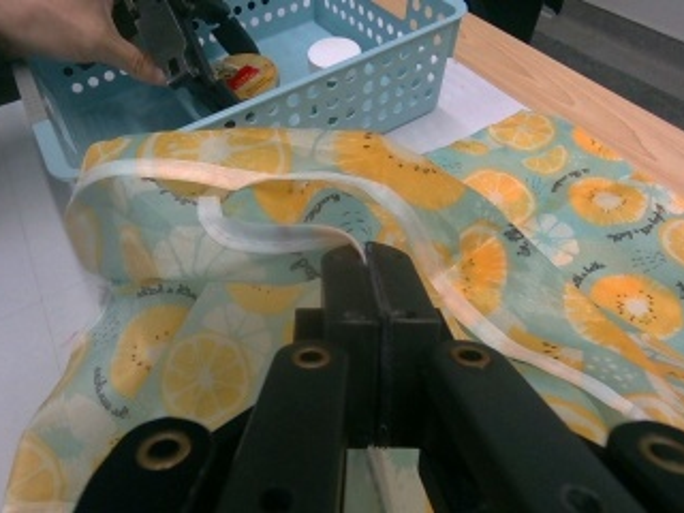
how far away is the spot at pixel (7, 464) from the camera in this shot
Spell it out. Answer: twenty-four centimetres
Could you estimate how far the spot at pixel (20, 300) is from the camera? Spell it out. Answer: thirty centimetres
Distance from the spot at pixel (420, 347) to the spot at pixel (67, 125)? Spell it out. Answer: thirty-eight centimetres
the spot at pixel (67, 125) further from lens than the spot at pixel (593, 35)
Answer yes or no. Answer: no
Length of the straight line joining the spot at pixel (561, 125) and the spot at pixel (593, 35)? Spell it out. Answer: one hundred forty-seven centimetres
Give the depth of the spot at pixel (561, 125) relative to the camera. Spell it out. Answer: thirty-six centimetres
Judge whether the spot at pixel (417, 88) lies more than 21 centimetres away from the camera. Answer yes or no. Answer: yes
